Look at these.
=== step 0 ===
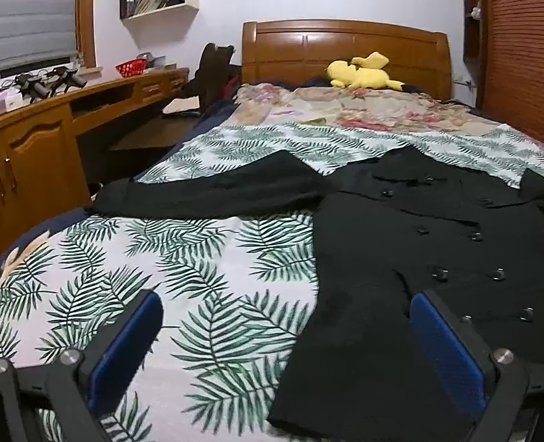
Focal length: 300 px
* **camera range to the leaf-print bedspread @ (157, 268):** 36.6 cm
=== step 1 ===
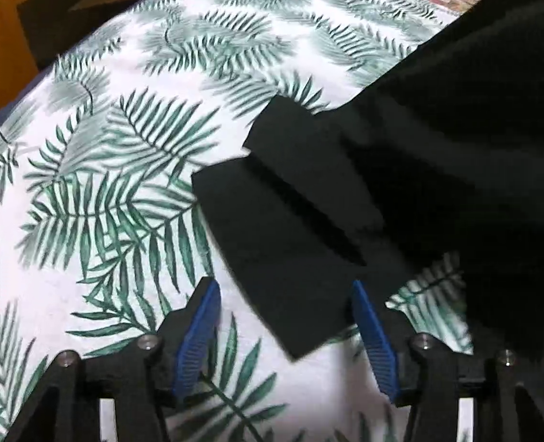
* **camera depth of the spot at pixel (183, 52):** 25.4 cm
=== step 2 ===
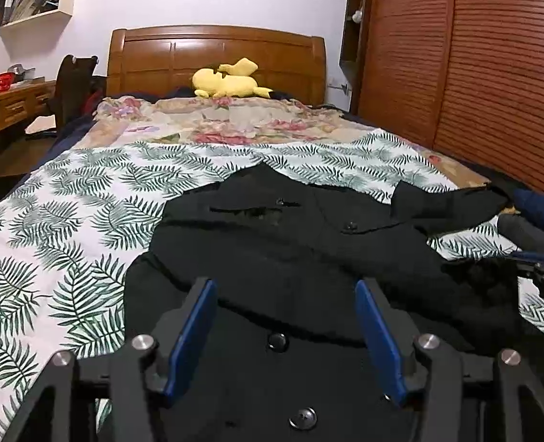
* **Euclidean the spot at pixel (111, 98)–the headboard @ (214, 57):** 69.8 cm
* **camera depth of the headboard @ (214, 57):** 164.8 cm
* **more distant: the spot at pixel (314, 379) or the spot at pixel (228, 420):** the spot at pixel (314, 379)
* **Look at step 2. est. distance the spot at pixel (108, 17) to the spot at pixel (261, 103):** 127.0 cm
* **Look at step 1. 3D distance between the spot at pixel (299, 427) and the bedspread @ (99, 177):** 18.0 cm
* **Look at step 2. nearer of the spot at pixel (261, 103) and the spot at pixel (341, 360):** the spot at pixel (341, 360)
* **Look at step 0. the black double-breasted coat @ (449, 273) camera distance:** 32.8 cm
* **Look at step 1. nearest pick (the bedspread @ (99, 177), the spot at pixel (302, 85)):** the bedspread @ (99, 177)
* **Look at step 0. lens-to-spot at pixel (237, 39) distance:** 181.7 cm
